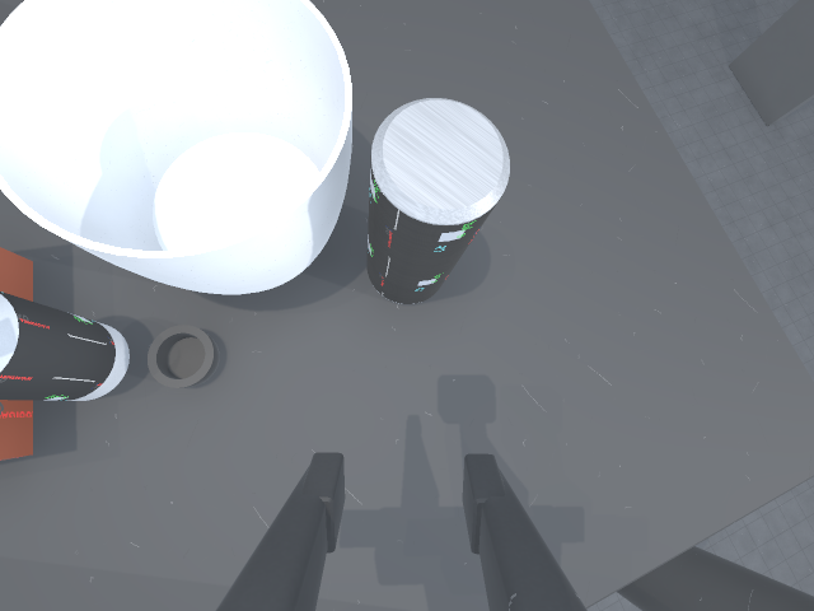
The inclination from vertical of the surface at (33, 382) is 0 degrees.
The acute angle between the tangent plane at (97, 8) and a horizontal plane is 88 degrees.
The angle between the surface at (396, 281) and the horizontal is 90 degrees.
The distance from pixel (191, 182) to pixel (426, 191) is 0.199 meters.
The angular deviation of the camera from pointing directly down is 14 degrees.
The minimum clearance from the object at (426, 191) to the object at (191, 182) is 0.014 meters.
